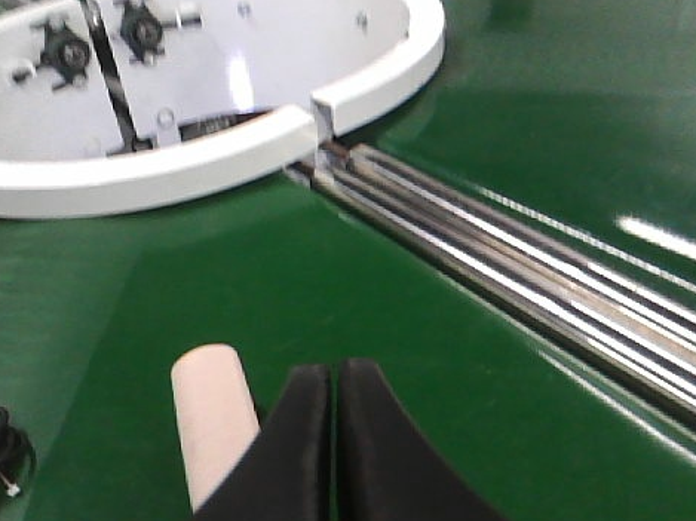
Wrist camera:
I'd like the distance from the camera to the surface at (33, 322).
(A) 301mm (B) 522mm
(B) 522mm

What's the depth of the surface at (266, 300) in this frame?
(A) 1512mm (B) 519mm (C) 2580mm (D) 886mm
(B) 519mm

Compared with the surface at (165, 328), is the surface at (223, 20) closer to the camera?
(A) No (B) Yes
(A) No

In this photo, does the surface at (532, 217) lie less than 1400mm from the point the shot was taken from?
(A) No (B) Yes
(B) Yes

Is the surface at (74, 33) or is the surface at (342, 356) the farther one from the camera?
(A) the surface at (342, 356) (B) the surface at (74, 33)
(B) the surface at (74, 33)

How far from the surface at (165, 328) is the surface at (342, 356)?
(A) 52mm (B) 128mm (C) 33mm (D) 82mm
(B) 128mm

